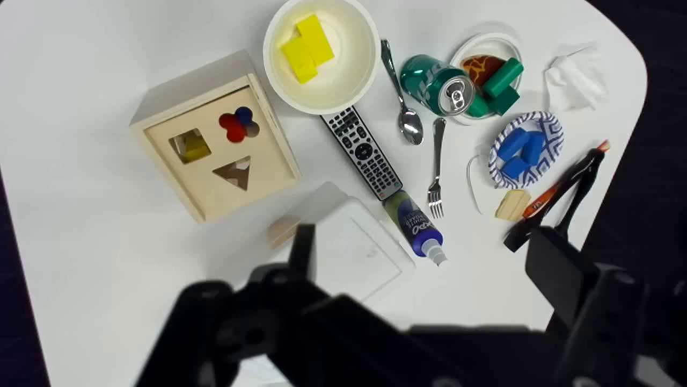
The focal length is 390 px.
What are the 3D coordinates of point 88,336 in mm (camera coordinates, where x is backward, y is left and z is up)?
(-690, 452, -247)

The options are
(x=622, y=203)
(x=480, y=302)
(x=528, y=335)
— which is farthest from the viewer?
(x=622, y=203)

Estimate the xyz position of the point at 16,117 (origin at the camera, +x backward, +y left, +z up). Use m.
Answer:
(-0.503, 0.421, 0.099)

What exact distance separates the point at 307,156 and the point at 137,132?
10.54 inches

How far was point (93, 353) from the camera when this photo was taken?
2.331ft

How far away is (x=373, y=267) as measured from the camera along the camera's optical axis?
2.072 feet

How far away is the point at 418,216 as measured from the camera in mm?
637

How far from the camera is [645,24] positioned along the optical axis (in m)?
1.584

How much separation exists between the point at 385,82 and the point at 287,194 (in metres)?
0.240

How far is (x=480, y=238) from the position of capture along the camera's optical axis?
0.838 metres

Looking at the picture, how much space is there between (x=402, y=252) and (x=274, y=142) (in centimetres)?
28.7

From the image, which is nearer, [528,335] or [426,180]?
[528,335]

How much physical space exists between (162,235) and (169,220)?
3.0 cm

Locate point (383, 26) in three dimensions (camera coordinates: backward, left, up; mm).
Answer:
(-568, -53, 243)

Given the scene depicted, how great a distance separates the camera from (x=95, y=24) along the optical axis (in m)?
0.478

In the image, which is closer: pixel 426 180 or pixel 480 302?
pixel 426 180

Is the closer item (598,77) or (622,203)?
(598,77)

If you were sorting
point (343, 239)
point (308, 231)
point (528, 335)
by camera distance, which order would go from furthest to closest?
point (343, 239) → point (308, 231) → point (528, 335)

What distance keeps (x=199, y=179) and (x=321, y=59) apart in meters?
0.233

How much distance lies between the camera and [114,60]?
50.1cm

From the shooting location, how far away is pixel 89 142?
21.23 inches

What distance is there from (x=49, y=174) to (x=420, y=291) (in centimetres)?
70.1

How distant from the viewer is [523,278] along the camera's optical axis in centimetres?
94.2
